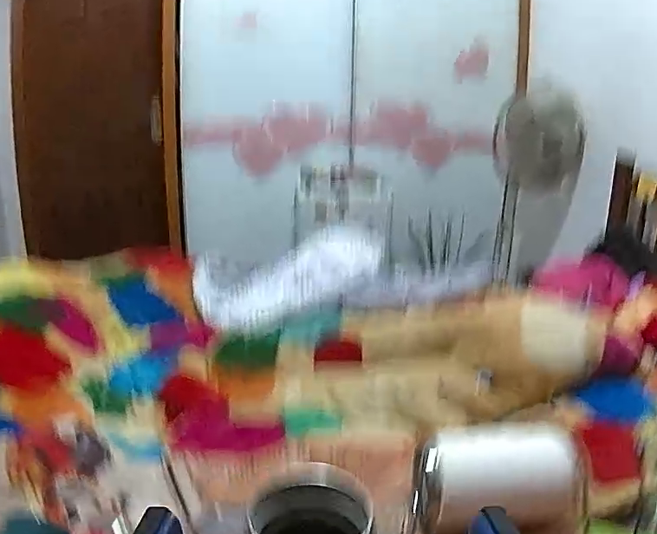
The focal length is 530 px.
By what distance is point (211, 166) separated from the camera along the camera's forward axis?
2.212 metres

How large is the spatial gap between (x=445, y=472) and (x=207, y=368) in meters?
0.549

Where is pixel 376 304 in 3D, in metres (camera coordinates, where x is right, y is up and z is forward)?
(0.087, -0.068, 0.969)

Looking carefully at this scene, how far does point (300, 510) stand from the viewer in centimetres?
21.0

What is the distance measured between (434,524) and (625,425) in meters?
0.488

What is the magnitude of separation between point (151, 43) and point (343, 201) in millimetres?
1476

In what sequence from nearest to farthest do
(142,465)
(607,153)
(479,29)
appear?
1. (142,465)
2. (607,153)
3. (479,29)

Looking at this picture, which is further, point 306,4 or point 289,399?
point 306,4

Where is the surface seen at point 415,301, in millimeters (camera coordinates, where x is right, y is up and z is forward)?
(158, -60, 961)

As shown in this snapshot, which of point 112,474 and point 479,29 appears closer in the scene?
point 112,474

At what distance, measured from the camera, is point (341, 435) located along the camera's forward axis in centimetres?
71.0

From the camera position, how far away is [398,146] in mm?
2316

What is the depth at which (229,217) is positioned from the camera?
2280mm

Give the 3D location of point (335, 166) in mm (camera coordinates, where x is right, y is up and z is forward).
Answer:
(28, 442, 2295)

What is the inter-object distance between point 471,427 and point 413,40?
6.274ft

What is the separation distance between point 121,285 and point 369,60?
5.140 ft

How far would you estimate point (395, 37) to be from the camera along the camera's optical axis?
2179mm

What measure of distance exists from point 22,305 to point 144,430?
1.151ft

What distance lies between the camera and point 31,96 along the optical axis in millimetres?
2483

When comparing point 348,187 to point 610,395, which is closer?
point 610,395

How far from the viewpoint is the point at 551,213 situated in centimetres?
220.4

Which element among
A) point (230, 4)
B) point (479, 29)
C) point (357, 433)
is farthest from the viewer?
point (479, 29)

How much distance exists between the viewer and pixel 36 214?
266.5 cm
